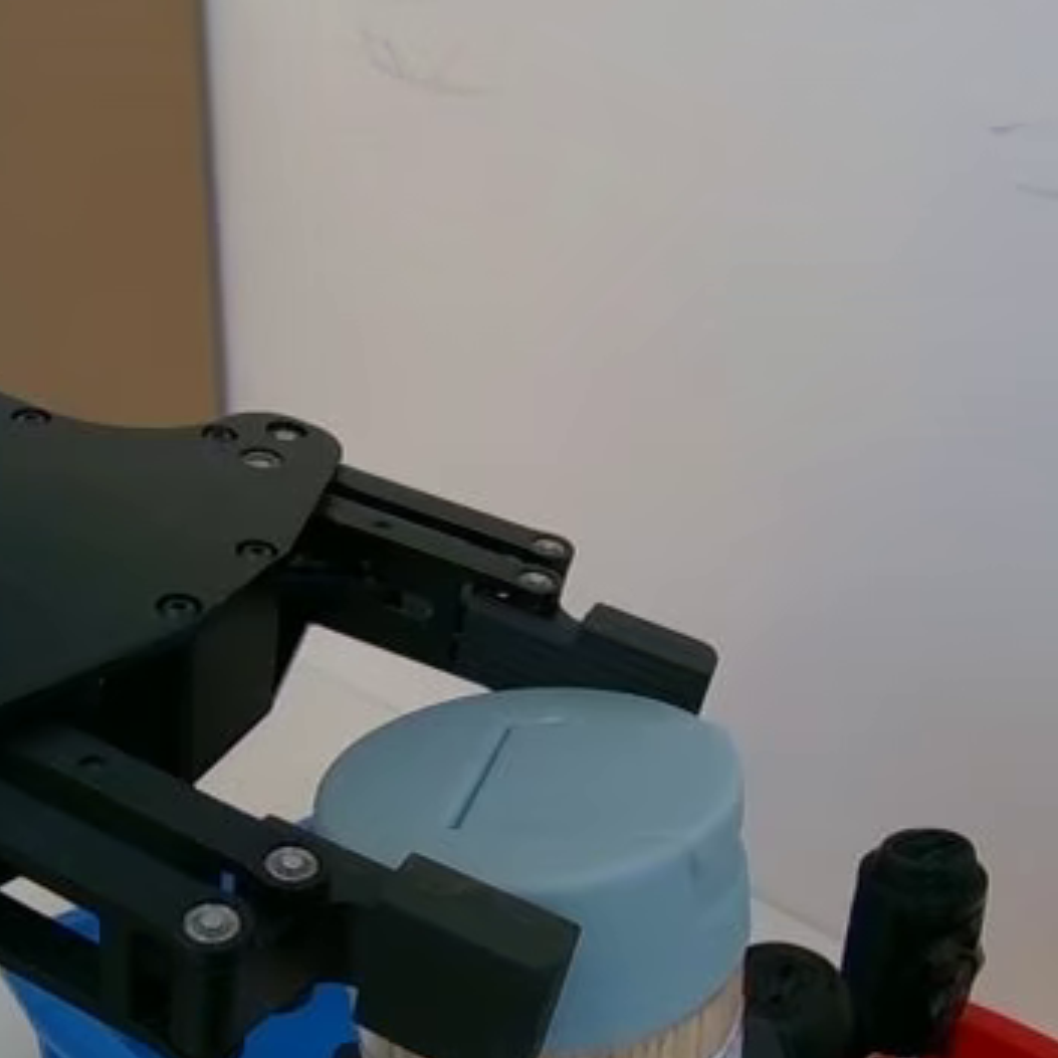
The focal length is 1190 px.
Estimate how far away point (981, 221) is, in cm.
45.5
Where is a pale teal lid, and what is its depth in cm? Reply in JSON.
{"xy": [589, 803], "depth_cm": 12.2}
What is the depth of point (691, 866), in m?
0.12
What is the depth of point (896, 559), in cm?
51.9
